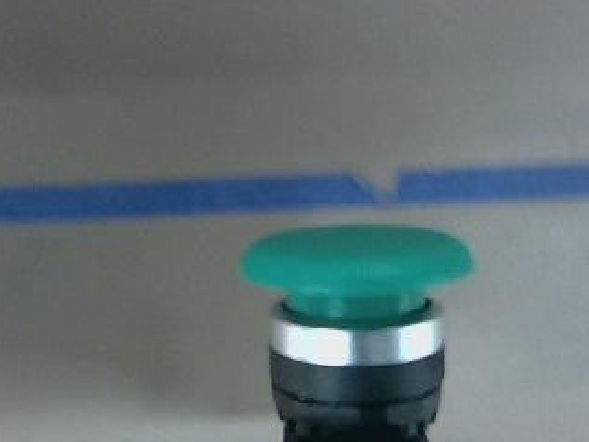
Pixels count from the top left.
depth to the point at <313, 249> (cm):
15
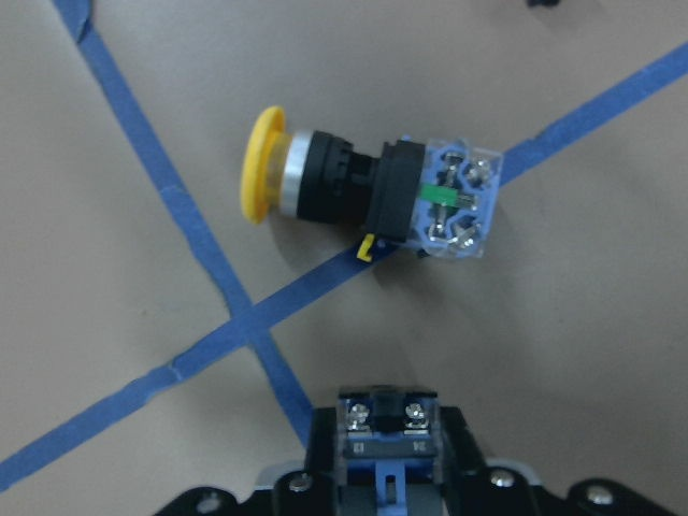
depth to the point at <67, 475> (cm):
18
